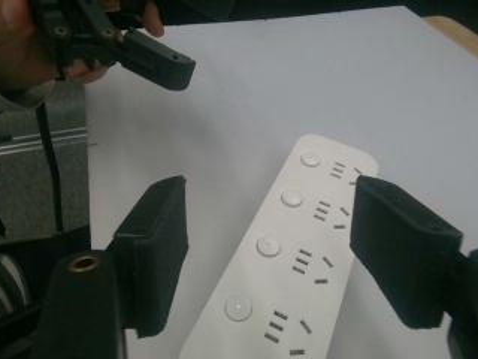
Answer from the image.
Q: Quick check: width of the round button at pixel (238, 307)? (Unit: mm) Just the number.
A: 15
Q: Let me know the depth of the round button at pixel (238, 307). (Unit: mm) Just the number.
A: 178
